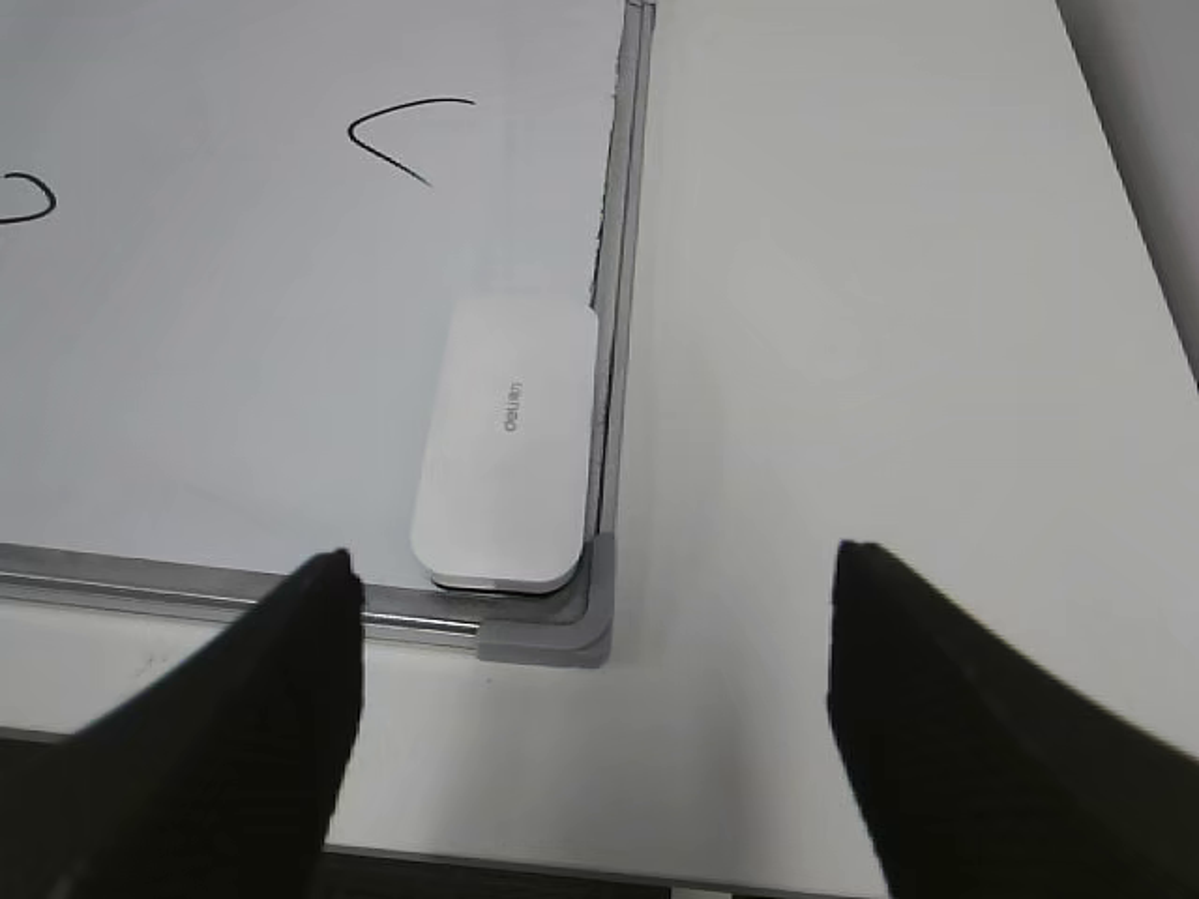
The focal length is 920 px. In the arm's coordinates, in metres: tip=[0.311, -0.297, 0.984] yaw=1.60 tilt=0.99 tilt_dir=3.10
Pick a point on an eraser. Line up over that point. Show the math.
Eraser: at (508, 448)
Where the gripper would land: (519, 839)
Gap right in the image ≈ -0.009 m
Gap up in the image ≈ 0.126 m
Image right, in the arm's axes = (cos(yaw), sin(yaw)) = (cos(1.60), sin(1.60)) = (-0.029, 1.000)
Image up, in the arm's axes = (-sin(yaw), cos(yaw)) = (-1.000, -0.029)
Move = gap right × image right + gap up × image up = -0.009 × (-0.029, 1.000) + 0.126 × (-1.000, -0.029) = (-0.126, -0.013) m
New position = tip + move = (0.311, -0.297) + (-0.126, -0.013) = (0.185, -0.310) m
Length of the move = √((-0.126)² + (-0.013)²) = 0.127 m
Lined up before moving (within 0.02 m)? 0.127 ≥ 0.02, so no
